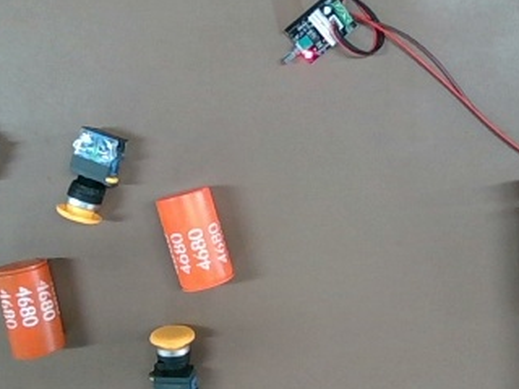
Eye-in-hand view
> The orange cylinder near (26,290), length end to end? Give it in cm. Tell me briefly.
The physical length of the orange cylinder near (26,290) comes to roughly 8 cm.
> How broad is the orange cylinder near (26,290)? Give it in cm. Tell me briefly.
In reality, the orange cylinder near (26,290) is 5 cm wide.
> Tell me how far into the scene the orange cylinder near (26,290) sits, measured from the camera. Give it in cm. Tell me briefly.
From the lens, the orange cylinder near (26,290) is about 53 cm away.
